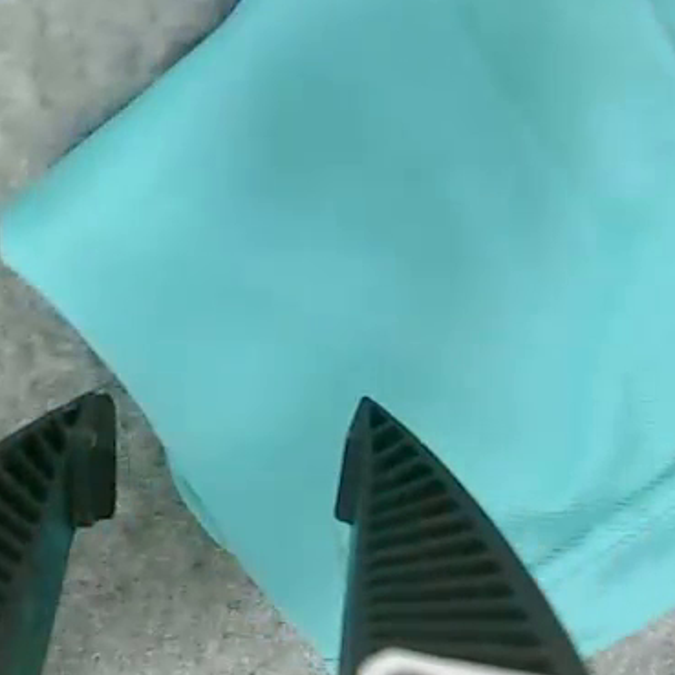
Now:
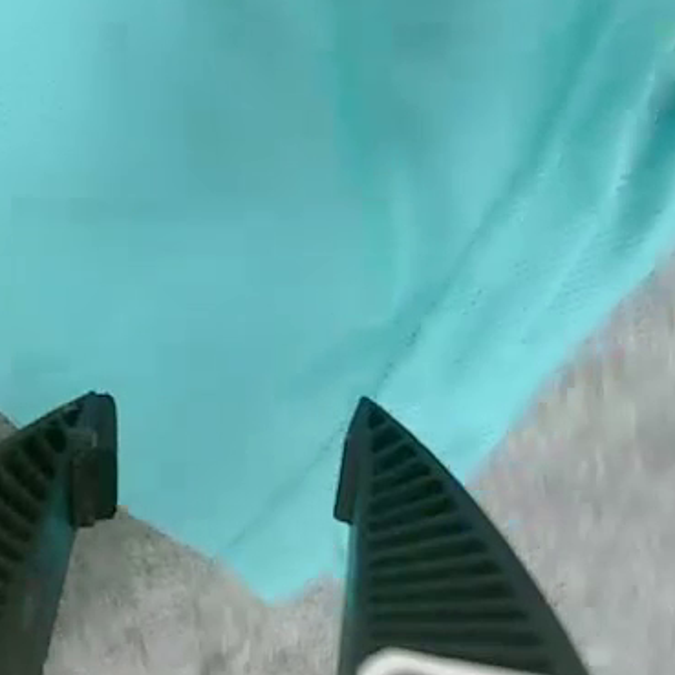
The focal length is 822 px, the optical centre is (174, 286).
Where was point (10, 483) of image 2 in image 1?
on the gripper
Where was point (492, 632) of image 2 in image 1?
on the gripper
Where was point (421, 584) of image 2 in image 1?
on the gripper
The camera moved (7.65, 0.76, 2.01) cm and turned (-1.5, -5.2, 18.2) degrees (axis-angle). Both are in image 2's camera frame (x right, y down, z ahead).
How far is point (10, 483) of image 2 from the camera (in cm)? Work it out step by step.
Match in image 1: it moves with the camera, so can't triangulate
Depth ≈ 10.7 cm
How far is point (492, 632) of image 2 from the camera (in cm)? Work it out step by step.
Match in image 1: it moves with the camera, so can't triangulate
Depth ≈ 8.5 cm
